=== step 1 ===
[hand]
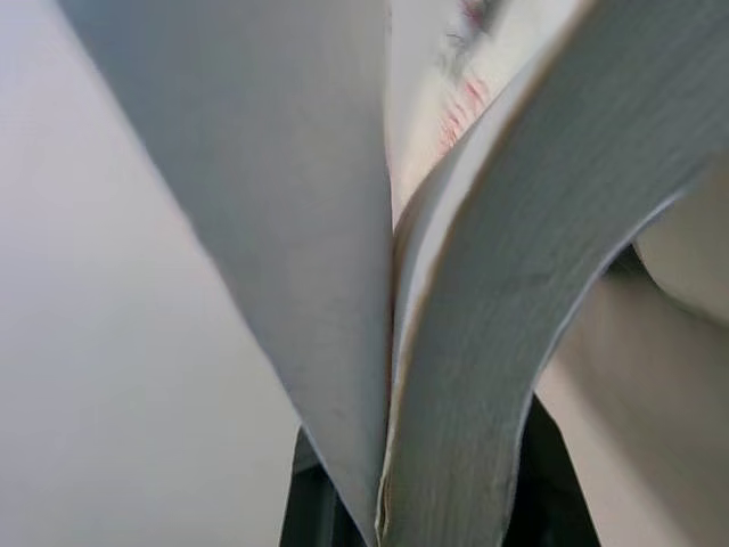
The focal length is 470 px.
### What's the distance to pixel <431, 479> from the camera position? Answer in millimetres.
60

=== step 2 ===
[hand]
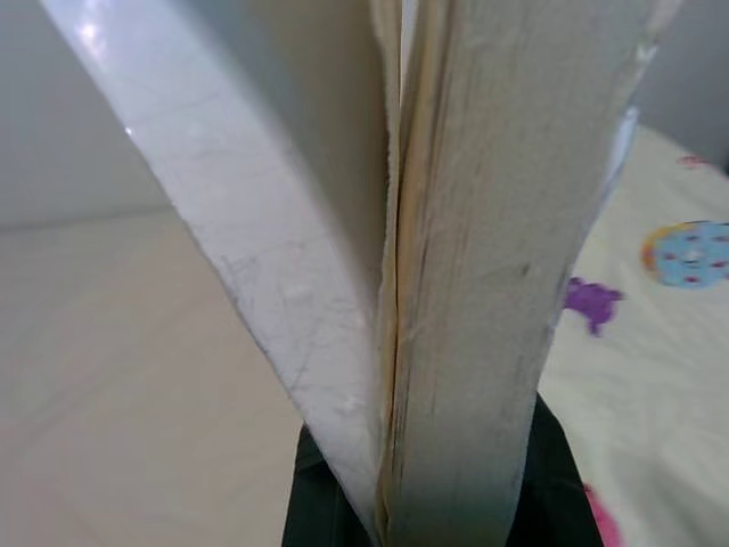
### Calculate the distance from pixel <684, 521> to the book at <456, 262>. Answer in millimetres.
464

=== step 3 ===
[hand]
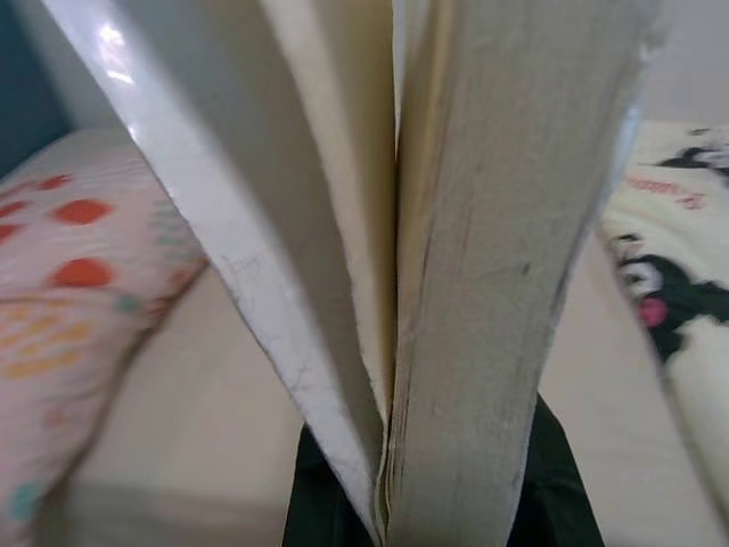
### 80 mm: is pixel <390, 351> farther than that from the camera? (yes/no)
no

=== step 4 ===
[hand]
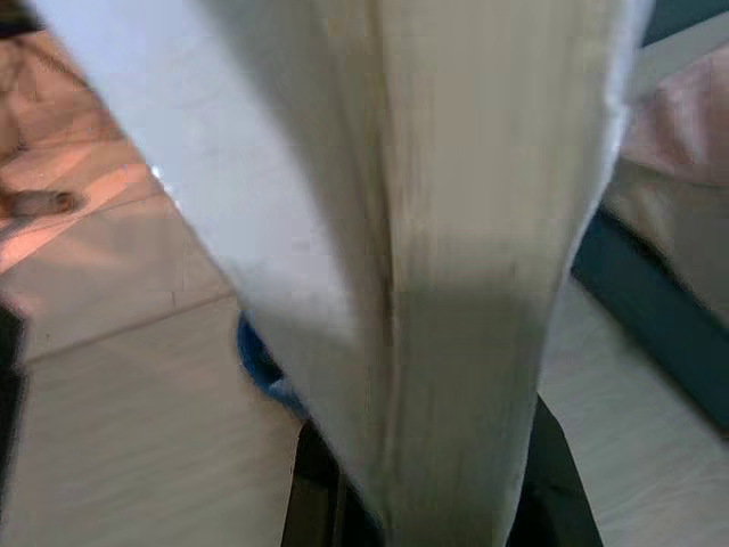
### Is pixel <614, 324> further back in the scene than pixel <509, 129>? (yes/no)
yes

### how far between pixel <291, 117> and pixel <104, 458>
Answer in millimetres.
1032

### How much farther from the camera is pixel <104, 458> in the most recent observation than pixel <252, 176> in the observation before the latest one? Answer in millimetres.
829

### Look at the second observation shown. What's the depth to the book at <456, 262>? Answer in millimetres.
54

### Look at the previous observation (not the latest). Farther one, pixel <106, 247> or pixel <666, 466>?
pixel <106, 247>

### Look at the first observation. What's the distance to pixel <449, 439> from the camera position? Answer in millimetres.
59

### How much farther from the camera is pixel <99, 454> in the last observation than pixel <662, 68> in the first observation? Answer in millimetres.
839

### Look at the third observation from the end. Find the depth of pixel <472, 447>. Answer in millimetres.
62

